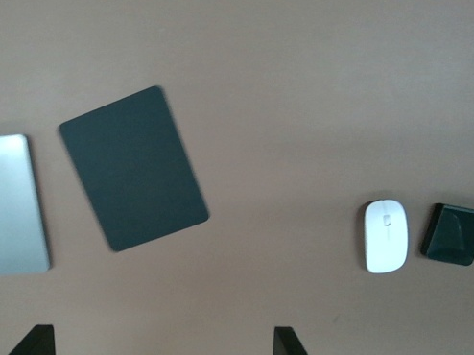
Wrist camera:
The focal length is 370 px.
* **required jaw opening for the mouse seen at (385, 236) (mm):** 62
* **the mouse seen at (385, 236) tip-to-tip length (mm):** 111
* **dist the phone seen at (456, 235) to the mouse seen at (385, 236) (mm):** 109
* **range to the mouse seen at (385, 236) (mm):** 535
